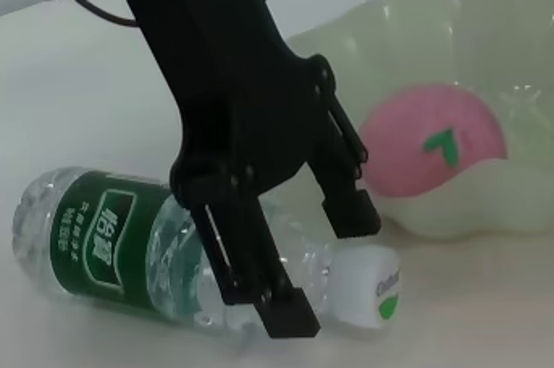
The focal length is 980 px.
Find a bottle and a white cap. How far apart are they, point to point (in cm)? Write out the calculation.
Bottle: at (104, 236), depth ≈ 42.5 cm
White cap: at (362, 271), depth ≈ 38.1 cm
Difference across the image ≈ 10.4 cm
Depth difference = 42.5 - 38.1 = 4.4 cm
Total distance = sqrt(difference across the image^2 + depth difference^2) = sqrt(10.4^2 + 4.4^2) = 11.3 cm
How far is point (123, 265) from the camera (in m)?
0.42
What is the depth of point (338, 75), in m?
0.55
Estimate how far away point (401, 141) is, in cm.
44.7
